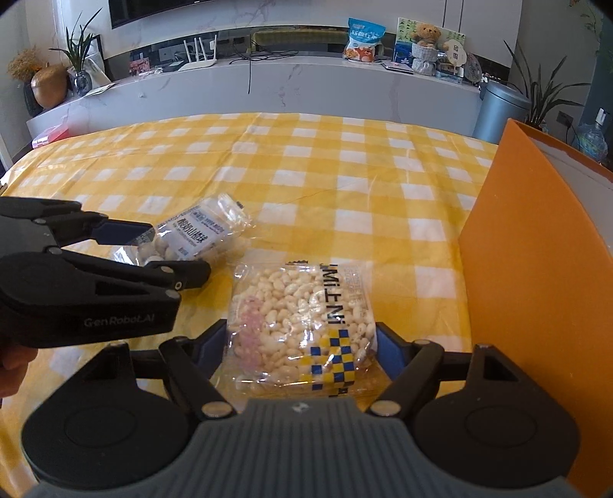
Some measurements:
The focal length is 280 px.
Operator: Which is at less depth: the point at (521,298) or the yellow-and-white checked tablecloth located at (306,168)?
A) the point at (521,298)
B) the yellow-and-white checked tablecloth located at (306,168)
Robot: A) the point at (521,298)
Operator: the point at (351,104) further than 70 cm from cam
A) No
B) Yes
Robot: B) Yes
